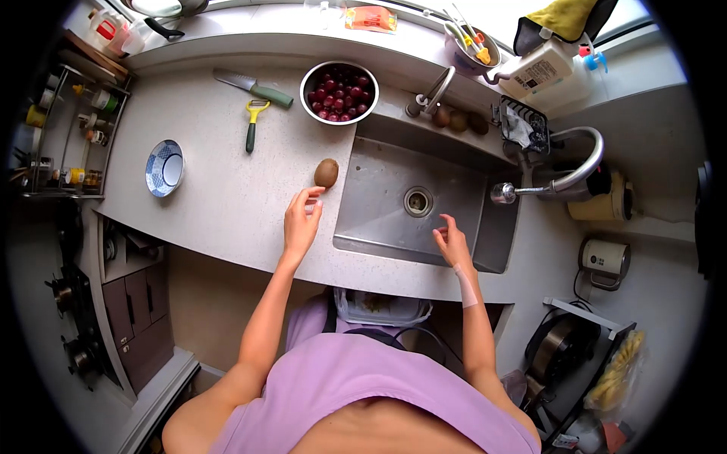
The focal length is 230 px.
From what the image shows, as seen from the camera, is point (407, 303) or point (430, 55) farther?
point (407, 303)

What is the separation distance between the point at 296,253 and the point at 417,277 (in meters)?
0.338

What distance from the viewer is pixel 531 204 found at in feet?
2.074

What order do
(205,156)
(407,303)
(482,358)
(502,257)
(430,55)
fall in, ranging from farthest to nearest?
1. (407,303)
2. (502,257)
3. (205,156)
4. (430,55)
5. (482,358)

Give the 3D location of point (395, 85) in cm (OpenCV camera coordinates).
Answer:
(8.5, -36.9, 52.3)

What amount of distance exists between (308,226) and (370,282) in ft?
0.811

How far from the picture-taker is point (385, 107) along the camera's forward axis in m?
0.546

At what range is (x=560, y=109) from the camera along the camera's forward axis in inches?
16.13

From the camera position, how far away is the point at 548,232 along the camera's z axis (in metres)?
0.652

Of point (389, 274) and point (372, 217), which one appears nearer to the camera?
point (389, 274)

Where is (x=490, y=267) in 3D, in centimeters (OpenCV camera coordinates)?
(44.6, 14.6, 72.7)

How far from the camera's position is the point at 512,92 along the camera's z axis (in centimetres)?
41.9

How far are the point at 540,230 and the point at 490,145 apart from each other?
35.9cm

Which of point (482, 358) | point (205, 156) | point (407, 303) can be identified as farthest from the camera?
point (407, 303)

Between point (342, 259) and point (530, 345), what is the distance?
0.846 m

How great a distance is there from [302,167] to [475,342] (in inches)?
21.14

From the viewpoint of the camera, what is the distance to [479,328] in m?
0.395

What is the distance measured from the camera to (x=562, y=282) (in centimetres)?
67.7

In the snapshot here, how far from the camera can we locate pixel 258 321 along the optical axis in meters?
0.344

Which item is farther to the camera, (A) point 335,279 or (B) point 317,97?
(A) point 335,279

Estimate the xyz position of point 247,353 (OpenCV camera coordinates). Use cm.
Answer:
(-19.0, 21.1, 30.7)

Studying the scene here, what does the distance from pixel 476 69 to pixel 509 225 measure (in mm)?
513

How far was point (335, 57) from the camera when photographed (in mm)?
460
